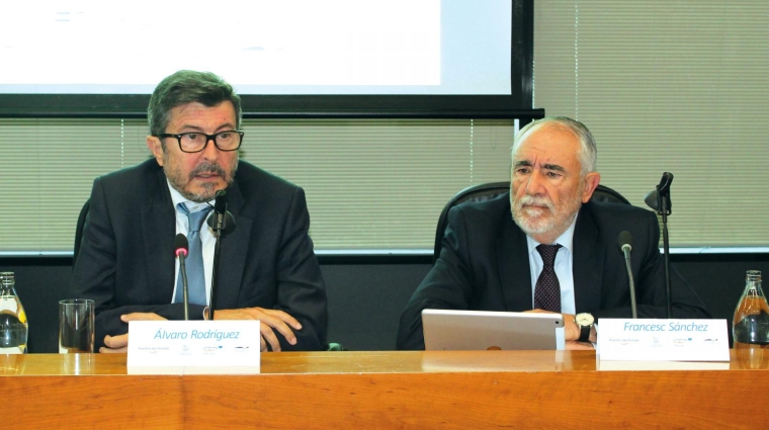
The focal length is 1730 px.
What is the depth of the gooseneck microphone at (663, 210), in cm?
448.8
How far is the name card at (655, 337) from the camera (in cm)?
344.3
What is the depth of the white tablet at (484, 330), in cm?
389.5
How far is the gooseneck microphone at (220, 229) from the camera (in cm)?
423.4
